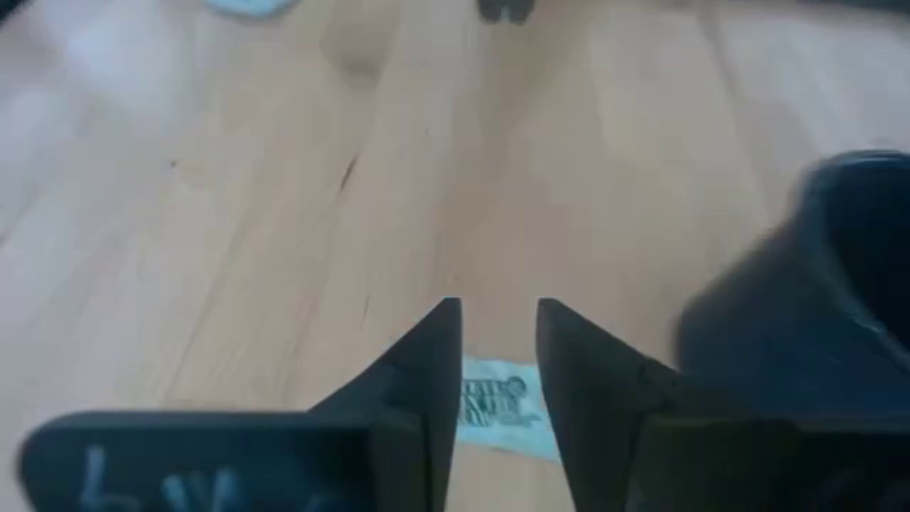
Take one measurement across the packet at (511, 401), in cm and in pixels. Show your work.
Real size ≈ 3.5 cm
Edges: (506, 449), (516, 363)
Size in pixels = √((516 - 506)² + (449 - 363)²) = 87 px
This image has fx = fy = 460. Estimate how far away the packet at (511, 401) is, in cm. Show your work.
Depth = focal length · real size / size in pixels = 460 · 3.5 / 87 = 18.5 cm
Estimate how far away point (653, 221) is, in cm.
25.2
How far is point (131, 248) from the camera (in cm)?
20.6
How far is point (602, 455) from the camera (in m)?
0.069
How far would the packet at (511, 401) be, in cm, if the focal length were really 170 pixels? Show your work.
Depth = focal length · real size / size in pixels = 170 · 3.5 / 87 = 6.8 cm
